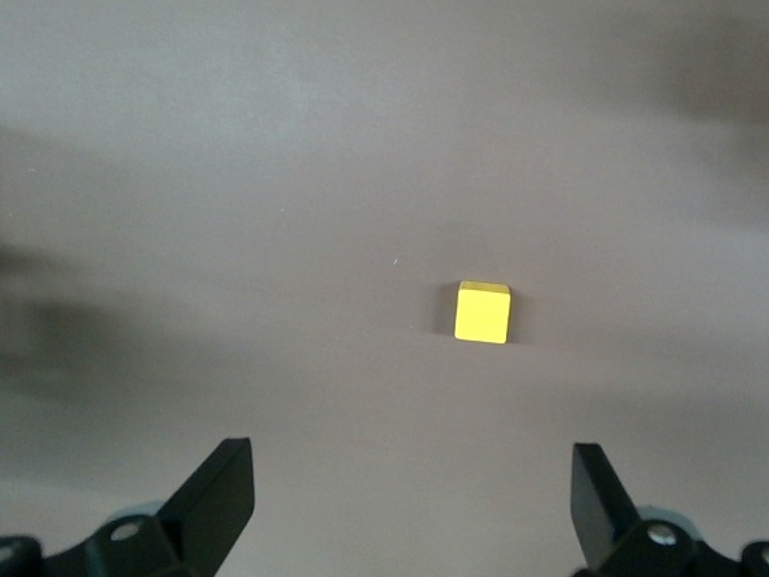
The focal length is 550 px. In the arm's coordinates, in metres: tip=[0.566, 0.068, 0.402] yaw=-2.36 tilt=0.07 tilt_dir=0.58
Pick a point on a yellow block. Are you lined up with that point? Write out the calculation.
Yellow block: at (482, 306)
Spot straight below the gripper: (467, 276)
Offset right in the image ~ 0.016 m
Offset up in the image ~ -0.022 m
Image right, in the arm's axes = (cos(yaw), sin(yaw)) = (cos(-2.36), sin(-2.36)) = (-0.710, -0.704)
Image up, in the arm's axes = (-sin(yaw), cos(yaw)) = (0.704, -0.710)
Move = offset right * image right + offset up * image up = 0.016 * (-0.710, -0.704) + (-0.022) * (0.704, -0.710) = (-0.027, 0.004) m
Target = tip + move = (0.566, 0.068) + (-0.027, 0.004) = (0.539, 0.072) m
Distance to move = sqrt((-0.027)**2 + 0.004**2) = 0.027 m
Lined up (within 0.02 m)? 0.027 >= 0.02, so no
